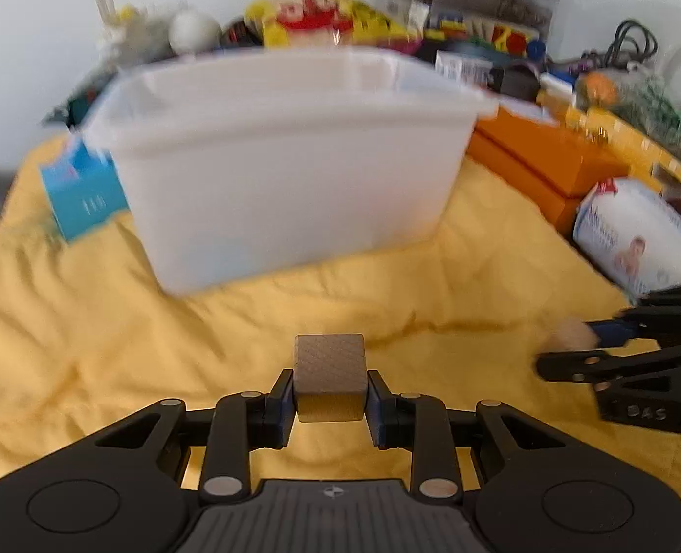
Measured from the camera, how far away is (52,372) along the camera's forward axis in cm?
17.7

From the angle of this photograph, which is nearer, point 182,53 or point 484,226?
point 484,226

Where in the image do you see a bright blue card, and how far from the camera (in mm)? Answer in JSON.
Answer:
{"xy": [80, 194], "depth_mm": 271}

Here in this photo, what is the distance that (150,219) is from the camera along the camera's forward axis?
194mm

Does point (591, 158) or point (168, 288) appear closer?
point (168, 288)

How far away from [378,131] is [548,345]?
0.588 feet

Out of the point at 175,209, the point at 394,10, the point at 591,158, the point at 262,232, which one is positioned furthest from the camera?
the point at 394,10

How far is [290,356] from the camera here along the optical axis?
0.22m

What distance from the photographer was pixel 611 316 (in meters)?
0.25

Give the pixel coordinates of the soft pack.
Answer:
(643, 243)

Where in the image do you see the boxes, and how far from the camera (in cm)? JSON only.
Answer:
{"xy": [540, 164], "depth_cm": 35.8}

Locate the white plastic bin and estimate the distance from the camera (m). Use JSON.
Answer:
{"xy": [280, 164], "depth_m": 0.202}

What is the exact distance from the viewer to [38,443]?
0.14m

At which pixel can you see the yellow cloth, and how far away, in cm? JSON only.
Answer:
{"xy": [85, 330], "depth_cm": 20.7}

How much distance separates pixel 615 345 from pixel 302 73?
1.135ft

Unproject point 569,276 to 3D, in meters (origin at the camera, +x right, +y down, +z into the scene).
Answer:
(0.214, -0.003, 0.292)

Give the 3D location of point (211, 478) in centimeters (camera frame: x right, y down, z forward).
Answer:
(-2.5, 3.9, 6.0)

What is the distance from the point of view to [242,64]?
28.3cm

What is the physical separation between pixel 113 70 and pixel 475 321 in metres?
0.67

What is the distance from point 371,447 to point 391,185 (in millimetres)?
169

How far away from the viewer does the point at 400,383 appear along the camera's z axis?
207 mm

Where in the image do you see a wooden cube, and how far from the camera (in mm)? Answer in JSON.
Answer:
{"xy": [328, 375], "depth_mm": 123}

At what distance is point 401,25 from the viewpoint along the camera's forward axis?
1.665 ft
